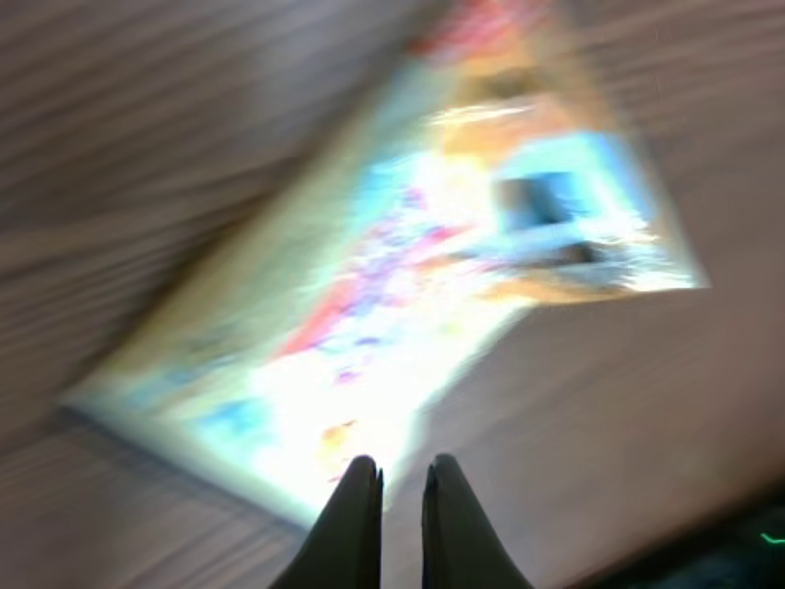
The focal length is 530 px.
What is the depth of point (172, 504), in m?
0.245
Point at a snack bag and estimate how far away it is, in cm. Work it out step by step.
Pixel: (475, 211)
Opposite edges: (128, 437), (612, 122)
Size in pixels = sqrt((612 - 128)^2 + (437 - 122)^2) = 577 px
Physical size ≈ 24.7 cm
Depth = focal length * physical size / size in pixels = 530 * 24.7 / 577 = 22.7 cm
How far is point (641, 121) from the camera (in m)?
0.234
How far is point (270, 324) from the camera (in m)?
0.221
